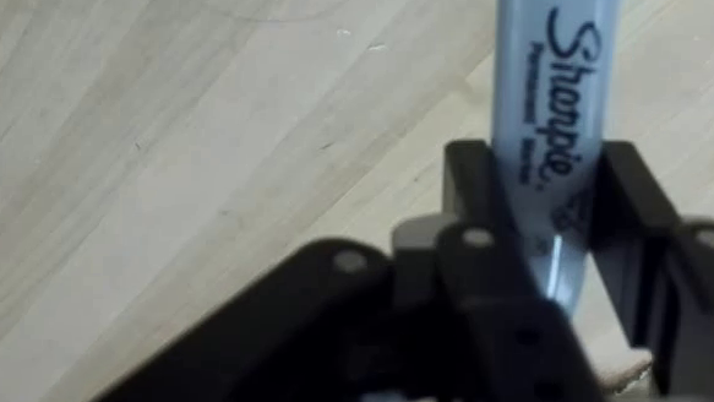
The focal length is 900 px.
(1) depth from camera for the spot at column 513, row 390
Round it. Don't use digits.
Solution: nine centimetres
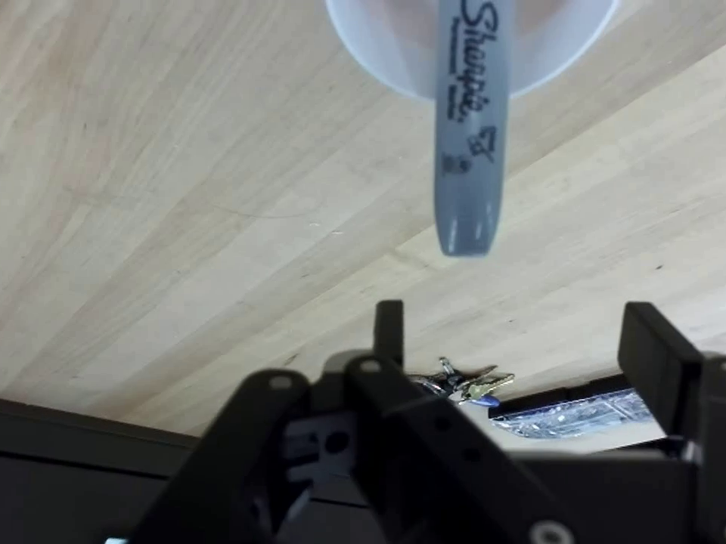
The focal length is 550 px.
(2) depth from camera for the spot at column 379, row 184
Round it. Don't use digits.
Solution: thirty-two centimetres
